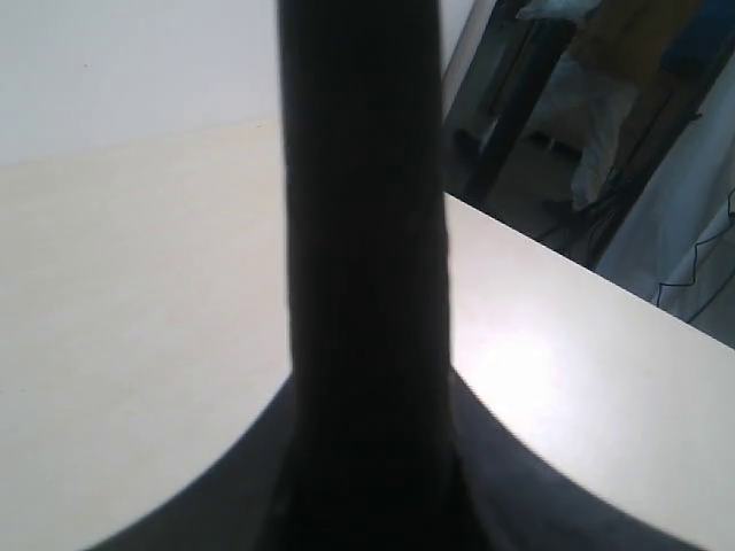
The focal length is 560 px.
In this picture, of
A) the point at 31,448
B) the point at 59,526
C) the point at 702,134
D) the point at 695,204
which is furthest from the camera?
the point at 702,134

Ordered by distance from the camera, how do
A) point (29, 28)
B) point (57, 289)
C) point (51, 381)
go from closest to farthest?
point (51, 381), point (57, 289), point (29, 28)

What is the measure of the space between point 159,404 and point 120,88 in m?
0.318

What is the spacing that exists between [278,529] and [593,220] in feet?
8.043

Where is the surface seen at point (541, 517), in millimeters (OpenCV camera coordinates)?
(20, 30, 63)

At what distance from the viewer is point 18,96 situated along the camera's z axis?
43.0cm

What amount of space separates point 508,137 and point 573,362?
208.0 cm

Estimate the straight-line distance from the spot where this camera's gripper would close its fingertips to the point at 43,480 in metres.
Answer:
0.212

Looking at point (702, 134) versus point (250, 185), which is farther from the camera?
point (702, 134)

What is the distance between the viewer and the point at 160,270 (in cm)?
39.9

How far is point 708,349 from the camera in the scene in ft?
1.941

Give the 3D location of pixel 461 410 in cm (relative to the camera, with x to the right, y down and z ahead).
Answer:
(1.5, 2.5, 8.7)

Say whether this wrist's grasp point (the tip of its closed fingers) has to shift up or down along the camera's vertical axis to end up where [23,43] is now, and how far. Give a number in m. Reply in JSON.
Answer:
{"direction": "up", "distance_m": 0.181}

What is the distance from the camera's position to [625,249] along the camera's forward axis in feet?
6.550

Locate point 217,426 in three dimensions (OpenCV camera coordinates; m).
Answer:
(-0.081, 0.096, 0.310)

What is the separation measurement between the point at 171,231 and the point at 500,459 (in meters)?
0.406

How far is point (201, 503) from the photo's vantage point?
66 mm

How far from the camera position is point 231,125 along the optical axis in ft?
2.117

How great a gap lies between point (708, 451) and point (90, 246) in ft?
1.599

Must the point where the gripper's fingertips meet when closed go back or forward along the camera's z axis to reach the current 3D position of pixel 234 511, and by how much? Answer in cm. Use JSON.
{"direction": "back", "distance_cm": 5.3}

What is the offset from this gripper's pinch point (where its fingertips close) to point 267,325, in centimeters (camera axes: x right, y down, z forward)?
(-7.0, 2.0, 27.0)

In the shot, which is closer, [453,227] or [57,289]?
[57,289]

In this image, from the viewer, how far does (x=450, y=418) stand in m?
0.084

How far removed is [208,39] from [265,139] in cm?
12.4

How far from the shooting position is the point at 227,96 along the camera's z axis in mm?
627

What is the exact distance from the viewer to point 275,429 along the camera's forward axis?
83mm

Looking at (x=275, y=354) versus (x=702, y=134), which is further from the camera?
(x=702, y=134)
